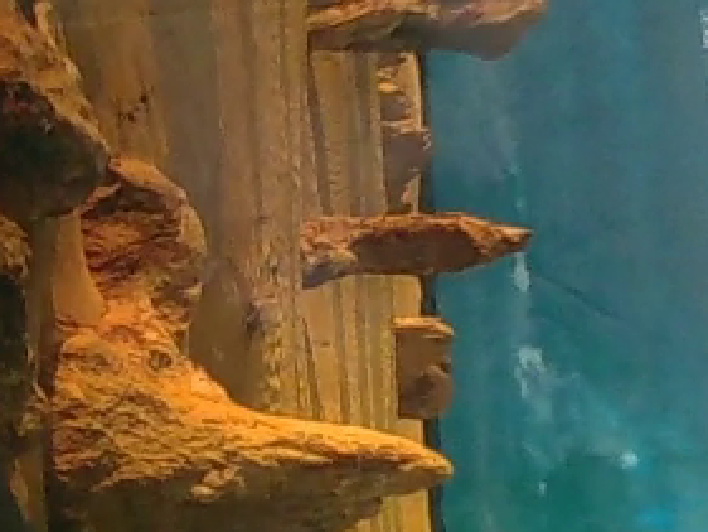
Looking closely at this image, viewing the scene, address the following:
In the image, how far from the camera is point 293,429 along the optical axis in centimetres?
12.9

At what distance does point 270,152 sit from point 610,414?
6.5 cm

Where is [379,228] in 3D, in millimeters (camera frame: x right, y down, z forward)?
(3, -5, 138)

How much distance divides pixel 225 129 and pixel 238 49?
0.011 m

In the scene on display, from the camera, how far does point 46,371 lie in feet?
0.380

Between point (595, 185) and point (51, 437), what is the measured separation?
3.39 inches

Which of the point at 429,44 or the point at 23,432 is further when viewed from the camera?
the point at 429,44

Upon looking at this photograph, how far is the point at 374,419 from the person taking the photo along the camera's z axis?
136mm

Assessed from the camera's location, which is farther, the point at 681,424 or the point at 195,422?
the point at 681,424

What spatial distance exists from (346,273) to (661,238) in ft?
0.164

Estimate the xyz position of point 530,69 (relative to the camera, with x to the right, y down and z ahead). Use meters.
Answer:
(0.026, -0.030, 0.149)

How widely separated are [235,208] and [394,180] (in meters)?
0.024

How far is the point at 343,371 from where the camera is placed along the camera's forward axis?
135mm

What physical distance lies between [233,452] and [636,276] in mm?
68

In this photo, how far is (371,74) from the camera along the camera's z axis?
5.54 inches

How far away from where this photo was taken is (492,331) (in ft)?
0.483

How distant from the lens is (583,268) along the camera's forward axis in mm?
152

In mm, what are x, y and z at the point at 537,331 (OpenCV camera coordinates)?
(27, 10, 150)

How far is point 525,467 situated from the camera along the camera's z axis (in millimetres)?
148

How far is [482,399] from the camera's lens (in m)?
0.146

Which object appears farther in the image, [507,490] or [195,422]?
[507,490]
